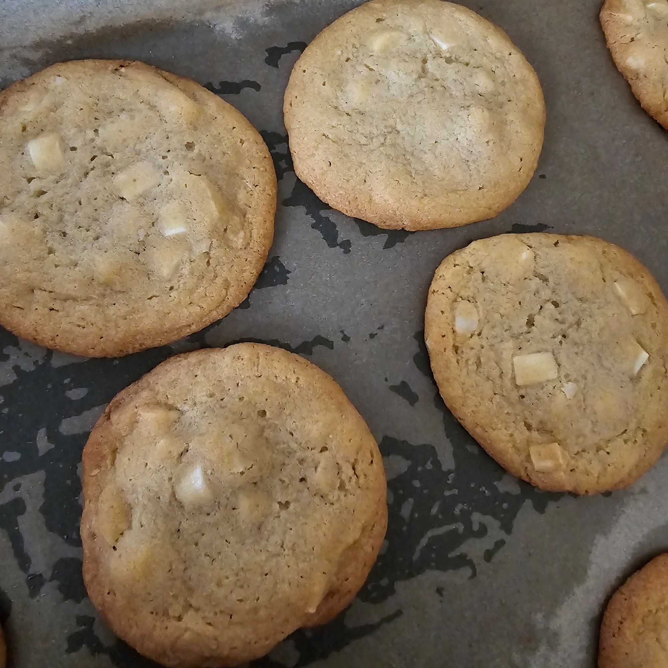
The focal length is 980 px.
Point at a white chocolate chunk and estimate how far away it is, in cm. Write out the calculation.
Position in the image: (113, 513)
Endpoints: (113, 481), (113, 543)
Apparent size = 543 − 481 = 62 px
Physical size ≈ 1.7 cm
Depth = focal length × physical size / apparent size = 980 × 1.7 / 62 = 26.9 cm
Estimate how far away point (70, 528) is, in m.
0.278
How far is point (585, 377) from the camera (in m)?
0.298
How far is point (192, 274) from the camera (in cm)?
29.1
